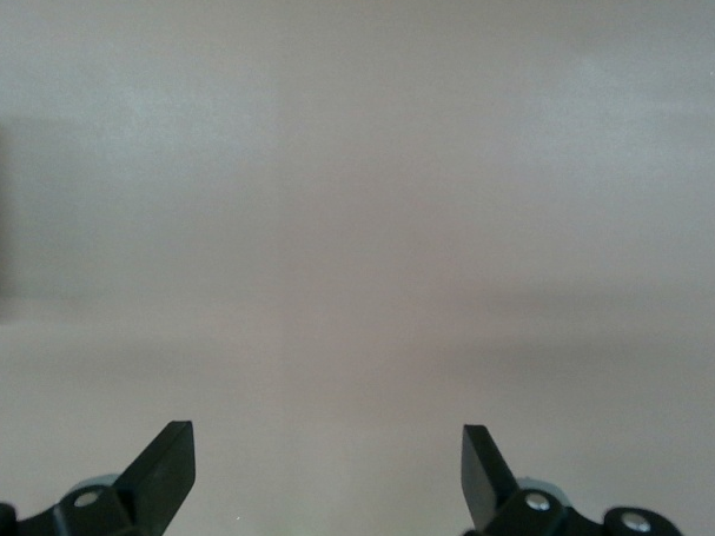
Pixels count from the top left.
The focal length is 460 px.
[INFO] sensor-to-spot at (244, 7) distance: 0.522 m.
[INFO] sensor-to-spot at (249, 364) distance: 0.593 m.
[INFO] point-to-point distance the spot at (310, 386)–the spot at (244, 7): 0.466 m.
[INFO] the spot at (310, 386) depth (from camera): 0.598 m.
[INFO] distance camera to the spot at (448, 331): 0.583 m.
